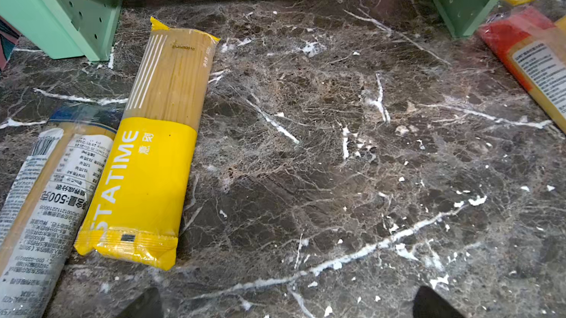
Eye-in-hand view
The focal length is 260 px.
To slide the yellow-ended pack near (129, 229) away from the centre of the photo, which side of it should I push, left or right?
right
Is the yellow-ended pack in the direction the gripper goes when it moves left in the camera image?
yes
